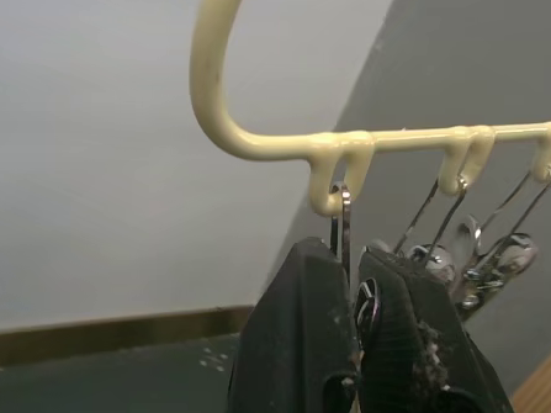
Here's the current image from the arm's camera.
1. How far is the surface at [345, 305] from the surface at [311, 261]? In m, please.
0.011
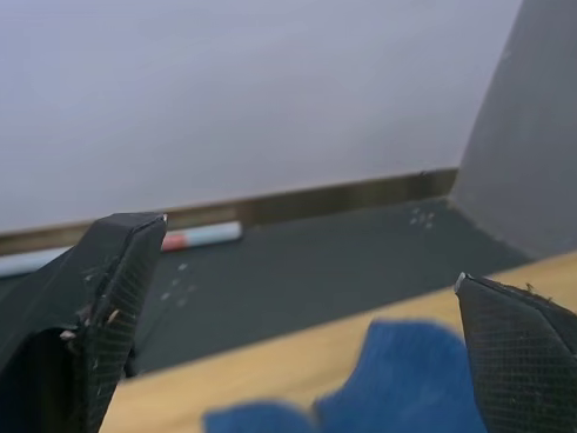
2. How far is the surface at [91, 304] from the surface at [518, 399]? In m, please.
0.071
